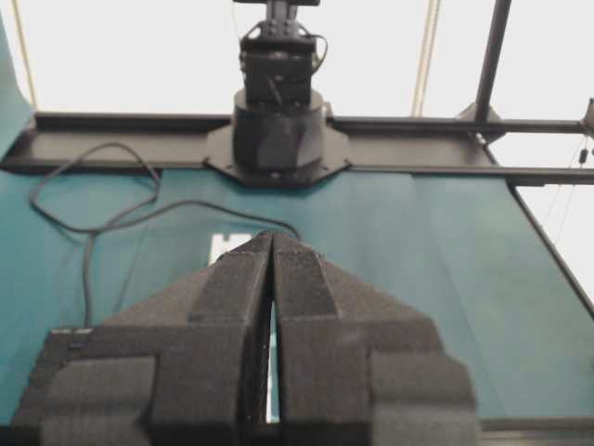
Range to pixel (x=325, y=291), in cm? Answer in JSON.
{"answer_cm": 10.2}
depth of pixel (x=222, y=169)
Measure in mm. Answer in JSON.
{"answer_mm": 773}
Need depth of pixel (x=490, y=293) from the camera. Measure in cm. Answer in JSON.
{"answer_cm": 60.3}
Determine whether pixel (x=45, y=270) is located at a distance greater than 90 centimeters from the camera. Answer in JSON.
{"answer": false}
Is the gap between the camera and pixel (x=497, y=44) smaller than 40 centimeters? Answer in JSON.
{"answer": false}
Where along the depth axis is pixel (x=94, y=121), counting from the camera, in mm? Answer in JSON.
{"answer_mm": 917}
